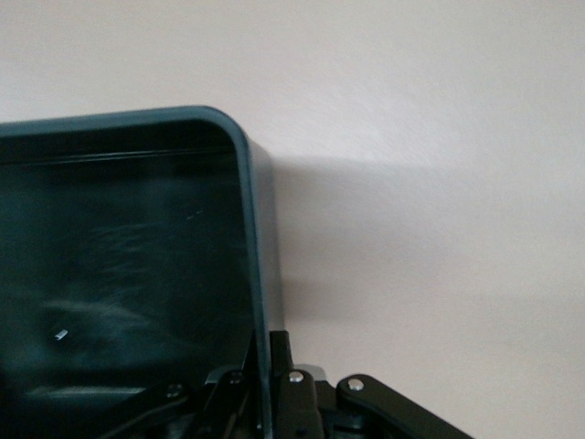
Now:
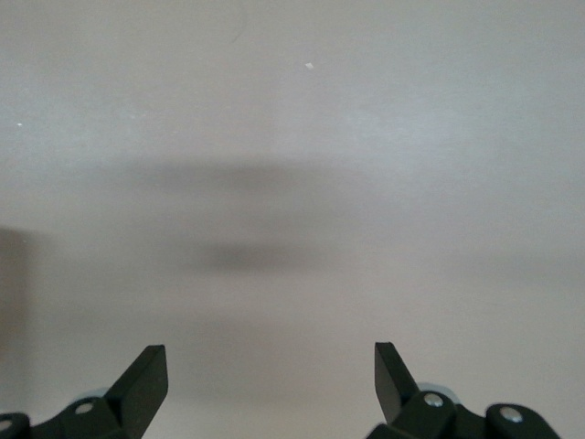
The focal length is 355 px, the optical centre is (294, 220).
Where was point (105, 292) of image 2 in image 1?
out of view
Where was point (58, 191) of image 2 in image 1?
out of view
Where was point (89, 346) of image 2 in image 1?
out of view
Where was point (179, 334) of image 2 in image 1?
out of view
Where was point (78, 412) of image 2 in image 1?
on the gripper
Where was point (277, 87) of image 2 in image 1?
out of view
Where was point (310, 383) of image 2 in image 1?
out of view
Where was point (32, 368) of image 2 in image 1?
out of view
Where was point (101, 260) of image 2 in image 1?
out of view
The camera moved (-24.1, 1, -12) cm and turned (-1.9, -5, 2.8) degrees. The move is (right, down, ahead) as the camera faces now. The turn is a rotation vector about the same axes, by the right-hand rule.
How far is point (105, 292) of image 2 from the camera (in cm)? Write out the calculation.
Match in image 1: out of view, so can't triangulate
Depth ≈ 42.5 cm
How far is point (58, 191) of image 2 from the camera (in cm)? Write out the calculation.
Match in image 1: out of view, so can't triangulate
Depth ≈ 40.6 cm
